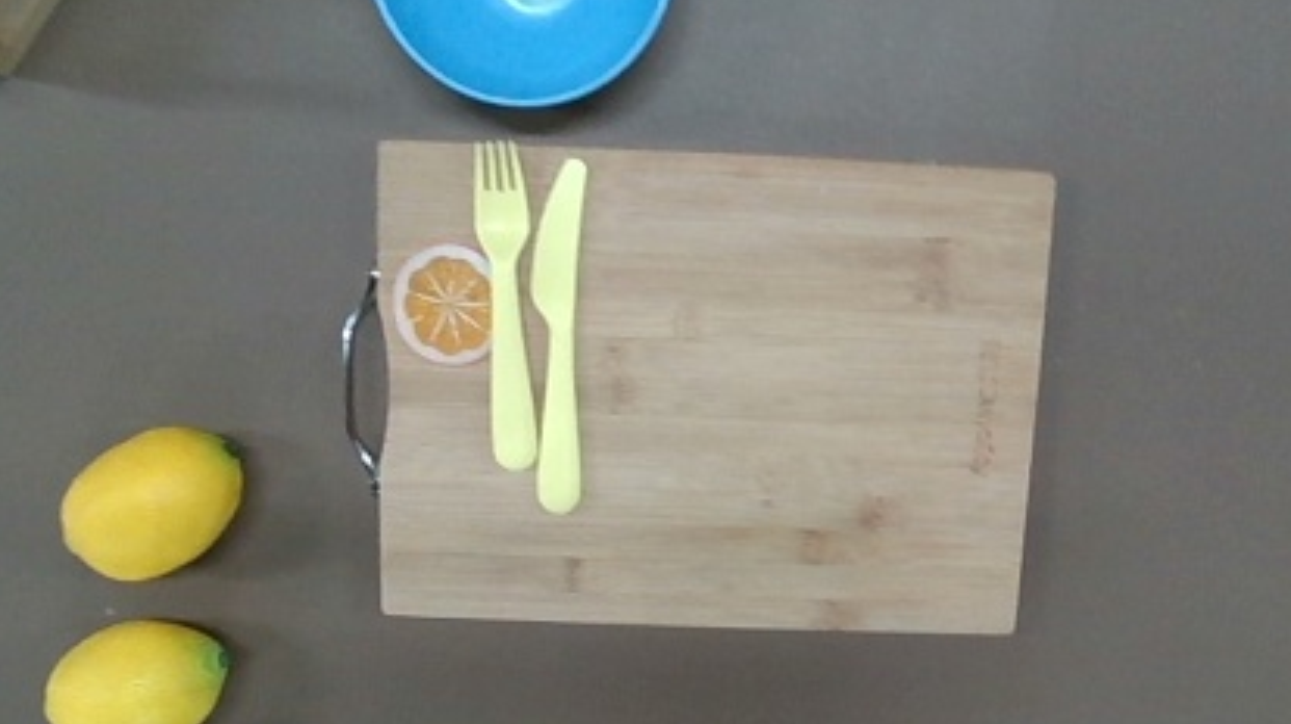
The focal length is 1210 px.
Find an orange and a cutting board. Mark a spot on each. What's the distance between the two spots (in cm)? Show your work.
Orange: pixel (447, 279), depth ≈ 58.0 cm
Cutting board: pixel (806, 379), depth ≈ 60.1 cm
Offset across the image ≈ 18.0 cm
Depth offset = 60.1 - 58.0 = 2.1 cm
Total distance = sqrt(offset across the image^2 + depth offset^2) = sqrt(18.0^2 + 2.1^2) = 18.1 cm
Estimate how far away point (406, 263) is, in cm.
57.9
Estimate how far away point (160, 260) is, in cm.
58.9
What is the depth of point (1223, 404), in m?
0.627
